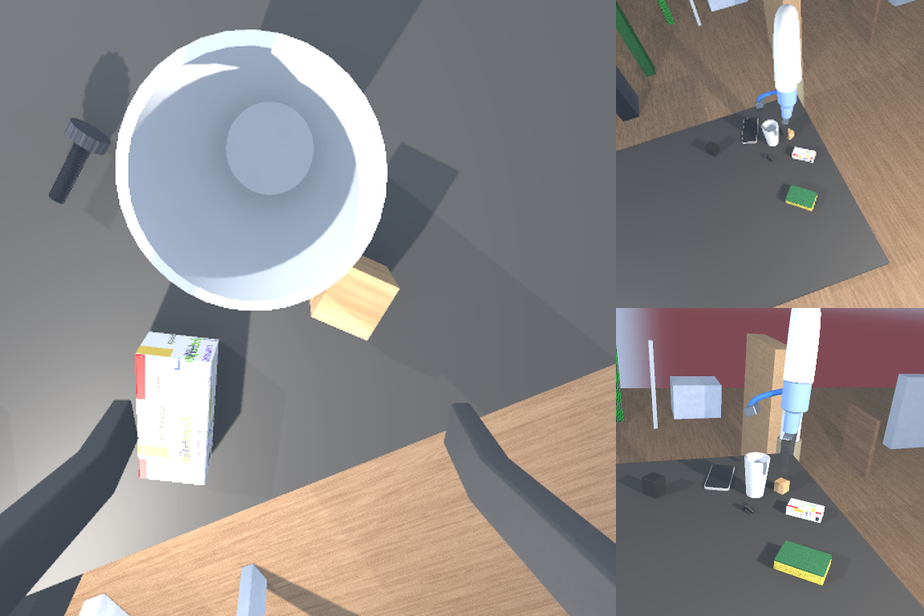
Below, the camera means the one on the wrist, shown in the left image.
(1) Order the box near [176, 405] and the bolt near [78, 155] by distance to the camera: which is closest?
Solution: the bolt
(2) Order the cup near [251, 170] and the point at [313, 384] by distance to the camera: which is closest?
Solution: the cup near [251, 170]
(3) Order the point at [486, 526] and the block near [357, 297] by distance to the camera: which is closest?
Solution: the block near [357, 297]
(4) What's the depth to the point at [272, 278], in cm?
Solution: 13.1 cm
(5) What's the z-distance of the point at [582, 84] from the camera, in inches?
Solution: 7.9 in
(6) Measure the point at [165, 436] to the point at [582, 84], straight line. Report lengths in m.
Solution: 0.268 m
